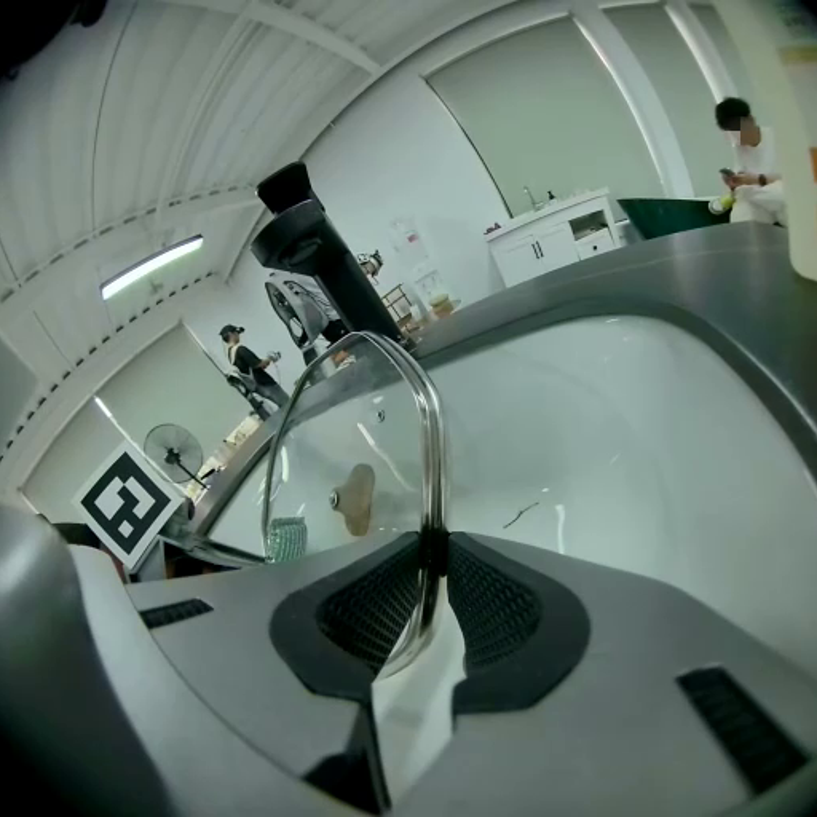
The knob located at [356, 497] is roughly 0.039 metres across.
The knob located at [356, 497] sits 0.219 metres from the camera.
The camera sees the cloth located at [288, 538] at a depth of 0.188 metres.
